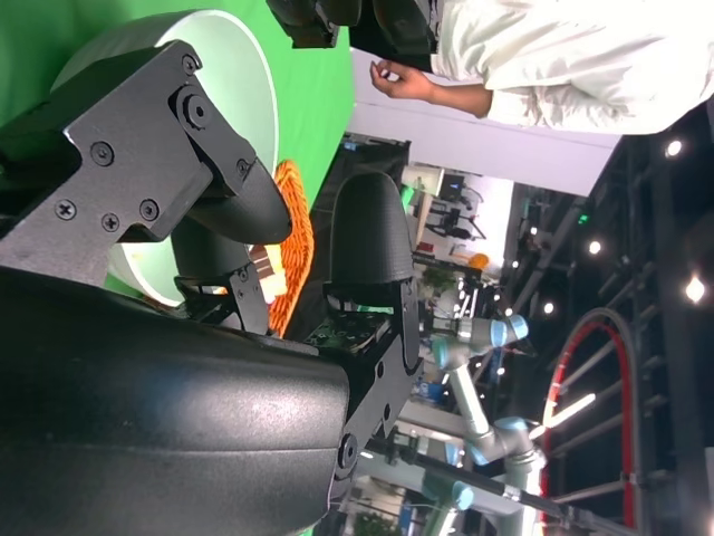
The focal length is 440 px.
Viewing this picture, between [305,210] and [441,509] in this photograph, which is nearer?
[305,210]

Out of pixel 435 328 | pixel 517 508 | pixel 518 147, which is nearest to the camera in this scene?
pixel 435 328

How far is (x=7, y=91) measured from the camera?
9.14 inches

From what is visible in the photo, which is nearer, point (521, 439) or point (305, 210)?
point (305, 210)

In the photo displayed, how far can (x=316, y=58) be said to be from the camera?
2.205 ft

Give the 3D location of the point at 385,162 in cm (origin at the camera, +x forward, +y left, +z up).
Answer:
(123.7, -6.4, 29.8)

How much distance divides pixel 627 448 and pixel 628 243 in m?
1.962

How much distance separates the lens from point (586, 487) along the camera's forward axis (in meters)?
4.586

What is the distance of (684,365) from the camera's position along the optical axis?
3315 millimetres

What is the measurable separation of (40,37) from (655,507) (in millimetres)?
4628

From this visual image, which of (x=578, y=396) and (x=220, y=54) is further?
(x=578, y=396)

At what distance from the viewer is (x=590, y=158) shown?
97.24 inches

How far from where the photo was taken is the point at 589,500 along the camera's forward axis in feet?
14.617

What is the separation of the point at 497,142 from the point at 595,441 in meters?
3.708

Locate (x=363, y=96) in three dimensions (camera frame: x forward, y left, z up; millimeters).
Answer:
(2475, 0, 977)

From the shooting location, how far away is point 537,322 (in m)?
5.686

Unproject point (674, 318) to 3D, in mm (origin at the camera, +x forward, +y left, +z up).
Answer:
(3513, -2554, -425)

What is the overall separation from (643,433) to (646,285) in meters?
1.375

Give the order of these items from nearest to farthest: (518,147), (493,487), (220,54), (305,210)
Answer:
(220,54) < (305,210) < (493,487) < (518,147)

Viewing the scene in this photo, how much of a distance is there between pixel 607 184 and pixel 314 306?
16.089 ft

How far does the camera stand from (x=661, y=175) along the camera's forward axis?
4042 mm

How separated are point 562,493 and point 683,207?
10.691 ft

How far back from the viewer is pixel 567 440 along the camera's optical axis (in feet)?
16.215
